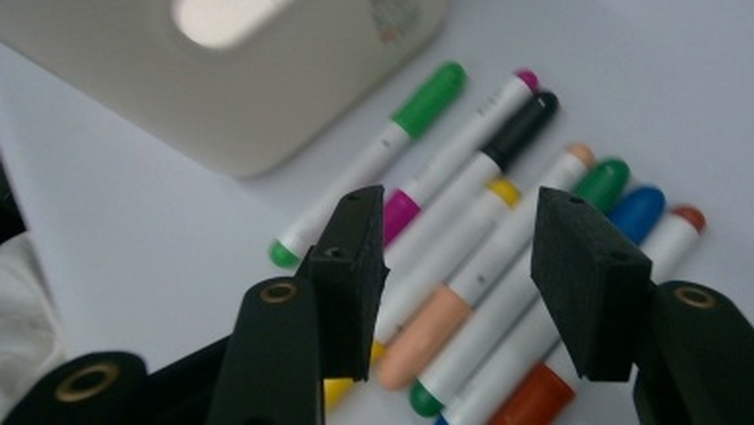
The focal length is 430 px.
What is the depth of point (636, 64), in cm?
21.9
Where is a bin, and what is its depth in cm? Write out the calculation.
Position in the image: (297, 60)
Edge pixels: (38, 64), (401, 64)
Size in the image = 401 - 38 = 363 px
Actual size ≈ 15.0 cm
Distance = focal length × actual size / size in the image = 430 × 15.0 / 363 = 17.8 cm
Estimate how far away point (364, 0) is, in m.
0.185
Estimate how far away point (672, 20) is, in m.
0.225
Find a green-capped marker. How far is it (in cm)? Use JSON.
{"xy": [429, 99], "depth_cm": 21.9}
